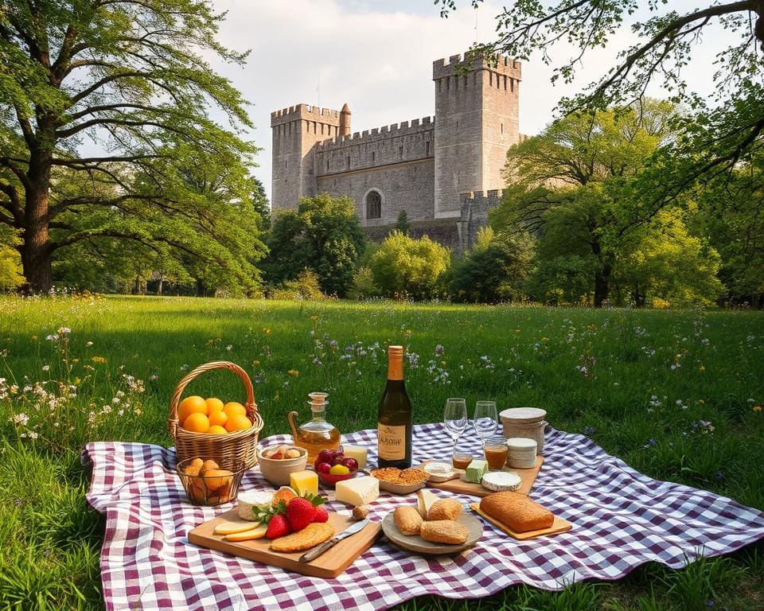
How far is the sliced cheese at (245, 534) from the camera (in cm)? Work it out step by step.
Edges: (224, 539), (267, 527)
Physical size ≈ 16.4 cm
Size in pixels = √((267 − 224)² + (539 − 527)²) = 45 px
Focal length ≈ 600 px
Depth = focal length × physical size ÷ size in pixels = 600 × 16.4 ÷ 45 = 218.7 cm
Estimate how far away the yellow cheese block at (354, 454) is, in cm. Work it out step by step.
Edges: (343, 454), (367, 454)
Physical size ≈ 12.0 cm
Size in pixels = 367 − 343 = 24 px
Depth = focal length × physical size ÷ size in pixels = 600 × 12.0 ÷ 24 = 300.0 cm
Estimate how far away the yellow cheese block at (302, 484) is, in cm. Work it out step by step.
Edges: (289, 482), (318, 482)
Physical size ≈ 12.2 cm
Size in pixels = 318 − 289 = 29 px
Depth = focal length × physical size ÷ size in pixels = 600 × 12.2 ÷ 29 = 252.4 cm
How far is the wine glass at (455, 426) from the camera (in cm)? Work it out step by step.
Edges: (454, 397), (454, 455)
Physical size ≈ 28.4 cm
Size in pixels = 455 − 397 = 58 px
Depth = focal length × physical size ÷ size in pixels = 600 × 28.4 ÷ 58 = 293.8 cm
